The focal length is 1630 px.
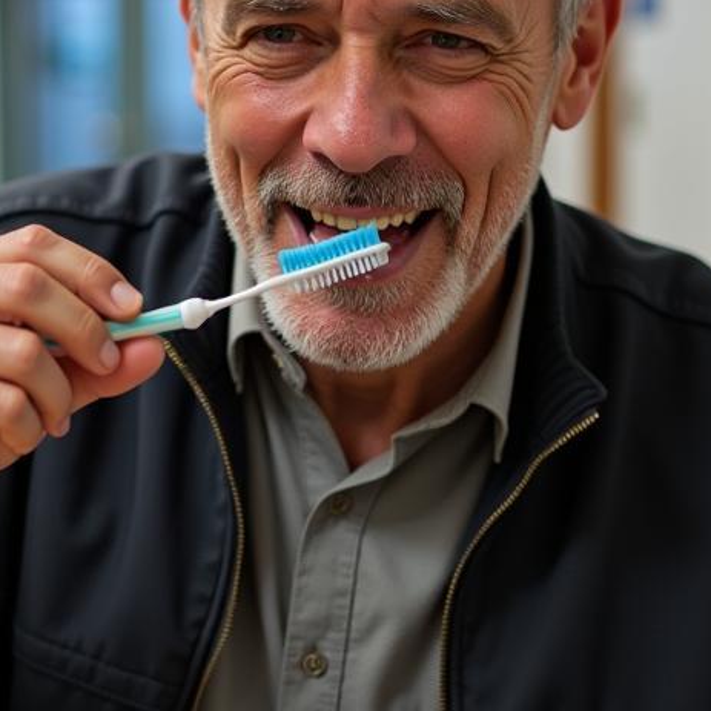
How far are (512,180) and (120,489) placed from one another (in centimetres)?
40

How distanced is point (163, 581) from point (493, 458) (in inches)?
11.1

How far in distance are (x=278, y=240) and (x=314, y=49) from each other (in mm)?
152

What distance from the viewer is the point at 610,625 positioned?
1.23 m

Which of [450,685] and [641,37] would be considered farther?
[641,37]

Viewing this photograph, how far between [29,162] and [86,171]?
12.1m

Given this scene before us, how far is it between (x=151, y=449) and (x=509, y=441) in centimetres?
28

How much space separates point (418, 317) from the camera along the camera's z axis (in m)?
1.28

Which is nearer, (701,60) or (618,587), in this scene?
(618,587)

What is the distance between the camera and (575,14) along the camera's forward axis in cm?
141

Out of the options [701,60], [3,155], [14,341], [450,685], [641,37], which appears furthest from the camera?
[3,155]

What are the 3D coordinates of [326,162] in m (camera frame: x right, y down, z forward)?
(-0.02, -0.15, 1.26)

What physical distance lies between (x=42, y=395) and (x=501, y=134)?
0.49 metres

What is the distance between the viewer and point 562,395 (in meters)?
1.27

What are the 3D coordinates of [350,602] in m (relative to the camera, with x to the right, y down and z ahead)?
(0.00, 0.19, 1.27)

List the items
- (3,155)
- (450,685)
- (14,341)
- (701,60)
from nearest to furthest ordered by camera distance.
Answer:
1. (14,341)
2. (450,685)
3. (701,60)
4. (3,155)

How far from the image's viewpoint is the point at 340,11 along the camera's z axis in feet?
4.08

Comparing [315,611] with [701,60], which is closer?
[315,611]

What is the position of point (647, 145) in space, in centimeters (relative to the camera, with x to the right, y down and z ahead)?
(81, -59, 461)

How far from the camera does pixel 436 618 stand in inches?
50.0

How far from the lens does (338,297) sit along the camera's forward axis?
127 cm

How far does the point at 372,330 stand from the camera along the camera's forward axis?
4.19ft

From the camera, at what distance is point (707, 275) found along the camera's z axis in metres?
1.44
